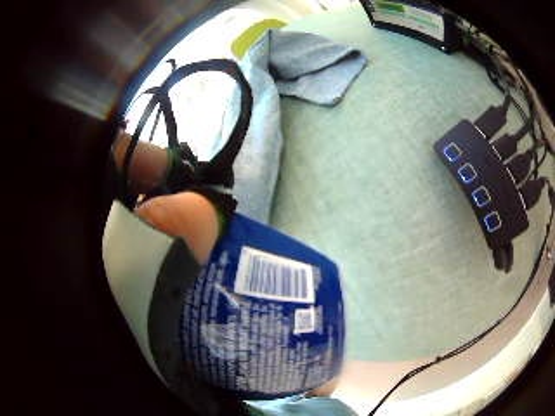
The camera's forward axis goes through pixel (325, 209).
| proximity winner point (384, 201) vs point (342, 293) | point (384, 201) |
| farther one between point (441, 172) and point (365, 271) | point (365, 271) |
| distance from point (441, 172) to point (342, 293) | 15.8 centimetres |
